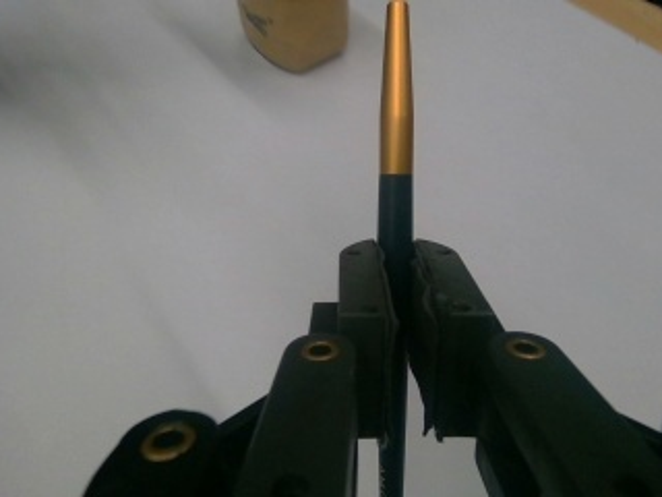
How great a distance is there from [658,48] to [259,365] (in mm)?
416

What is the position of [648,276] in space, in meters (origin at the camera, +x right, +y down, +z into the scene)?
(0.177, 0.016, 0.240)

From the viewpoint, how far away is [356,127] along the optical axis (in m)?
0.304

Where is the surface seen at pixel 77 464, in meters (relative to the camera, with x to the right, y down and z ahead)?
(-0.107, 0.092, 0.196)

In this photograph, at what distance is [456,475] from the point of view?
0.627 feet

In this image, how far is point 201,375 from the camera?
0.707 ft

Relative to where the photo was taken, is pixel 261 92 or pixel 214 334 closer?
pixel 214 334

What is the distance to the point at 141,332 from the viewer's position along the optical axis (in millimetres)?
227

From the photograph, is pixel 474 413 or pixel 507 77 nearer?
pixel 474 413

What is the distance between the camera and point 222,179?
0.280 m

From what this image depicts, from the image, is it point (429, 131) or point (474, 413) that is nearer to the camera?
point (474, 413)

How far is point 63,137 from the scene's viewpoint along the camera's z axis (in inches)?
11.81

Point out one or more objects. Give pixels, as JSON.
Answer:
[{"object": "tapered gold cap", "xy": [394, 125]}]

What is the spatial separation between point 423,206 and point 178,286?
5.71 inches

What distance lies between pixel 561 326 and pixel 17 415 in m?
0.262

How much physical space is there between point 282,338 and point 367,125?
0.520 ft

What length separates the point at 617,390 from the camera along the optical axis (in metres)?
0.208

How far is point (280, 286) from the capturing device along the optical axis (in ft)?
0.789
